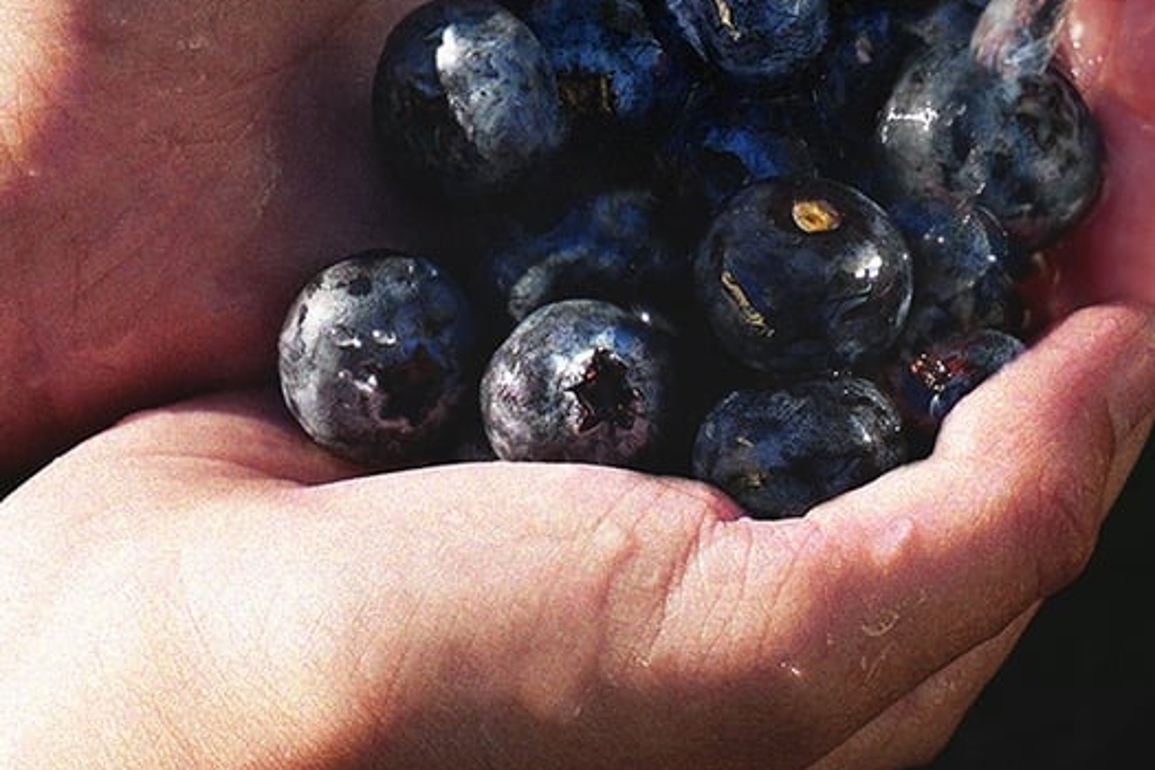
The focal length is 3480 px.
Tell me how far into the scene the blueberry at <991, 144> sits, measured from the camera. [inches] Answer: 10 inches
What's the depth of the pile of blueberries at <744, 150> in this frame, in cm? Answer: 28 centimeters
